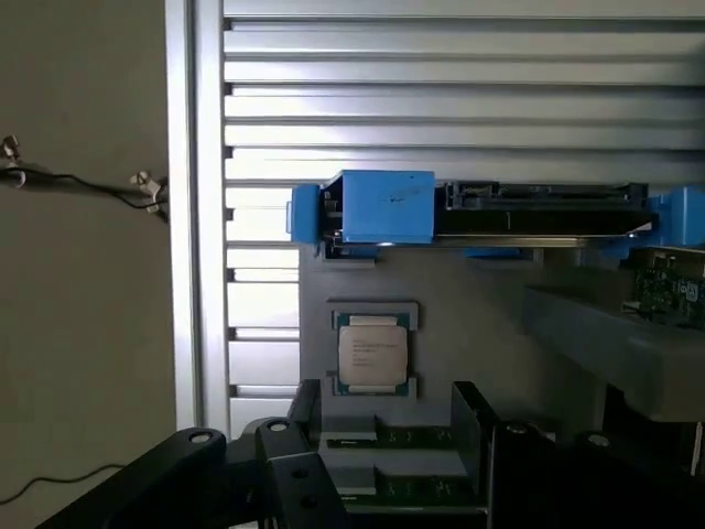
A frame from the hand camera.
Let me check the distance from the blue-framed drive located at (380, 208) to the cpu located at (372, 353). Round it. Reply in plain English.
I get 16 cm.

Let me check the distance from the point at (594, 183) to the point at (556, 32). Round it. Reply in plain English.
I get 10 cm.

Let me check the distance from the grey holder located at (413, 314) to the point at (421, 89). Round it. Reply in plain English.
I get 14 cm.

Let me check the distance from the point at (40, 465) to the point at (506, 413). Round it. Reply in plain English.
I get 135 cm.

Let me check the distance from the point at (562, 164) to the point at (115, 163). Round it. Reply in plain English.
I get 110 cm.

Please report the distance between the lens and the cpu located at (372, 353). Round it. Reply in plain English.
I'd estimate 26 cm.

Is it the grey holder located at (413, 314) or the blue-framed drive located at (380, 208) that's farther from the camera? Reply in plain English.
I'd go with the grey holder.

